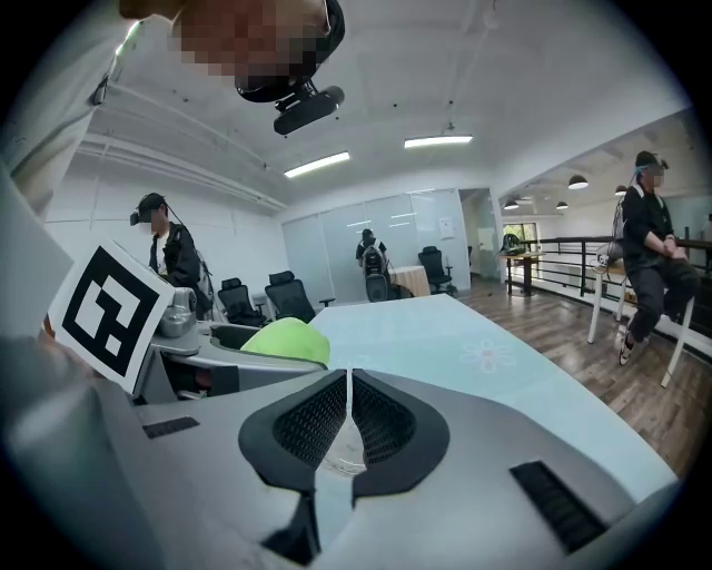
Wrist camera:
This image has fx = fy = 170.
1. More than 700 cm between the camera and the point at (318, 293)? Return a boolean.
false
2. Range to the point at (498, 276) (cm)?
approximately 303.1 cm
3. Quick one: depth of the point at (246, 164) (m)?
approximately 2.291 m
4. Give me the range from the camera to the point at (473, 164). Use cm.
approximately 265.1 cm
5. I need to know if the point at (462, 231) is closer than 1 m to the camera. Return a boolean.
false
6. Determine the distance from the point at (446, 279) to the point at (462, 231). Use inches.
approximately 46.7 in
